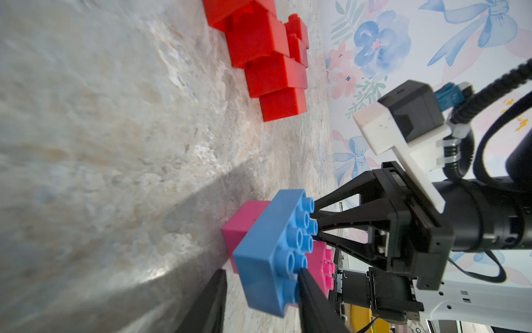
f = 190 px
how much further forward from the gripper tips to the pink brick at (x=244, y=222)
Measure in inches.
Along the tool axis, the pink brick at (x=244, y=222) sits beyond the tool tip by 0.8 in.
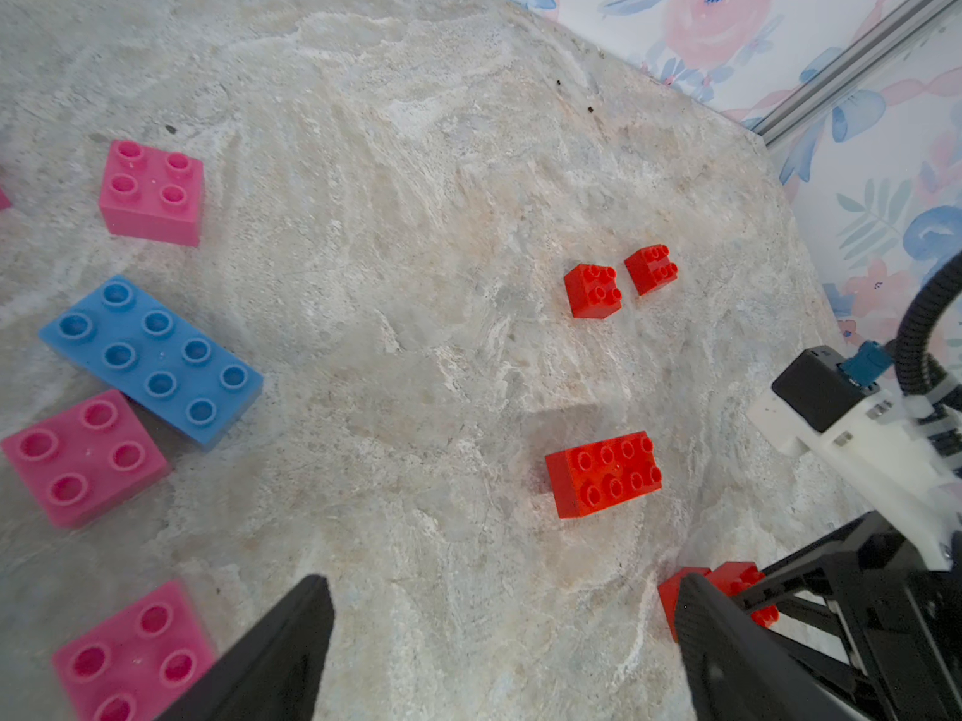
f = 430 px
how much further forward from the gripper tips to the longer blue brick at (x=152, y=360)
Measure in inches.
Along the tool axis, the longer blue brick at (x=152, y=360) sits beyond the tool tip by 3.1 in.
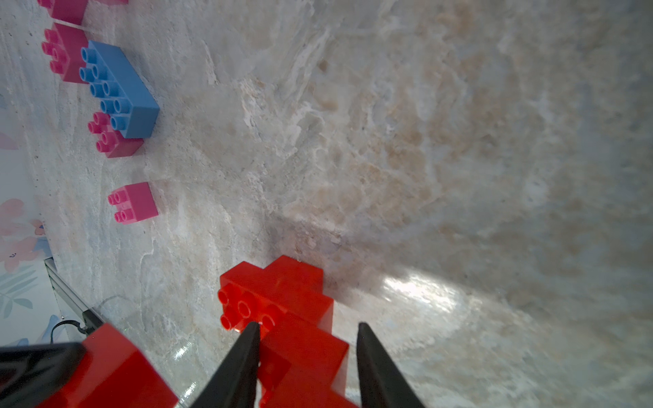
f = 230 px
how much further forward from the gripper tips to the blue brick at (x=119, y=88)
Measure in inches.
Along the tool axis, the blue brick at (x=119, y=88) sits beyond the tool tip by 4.7 in.
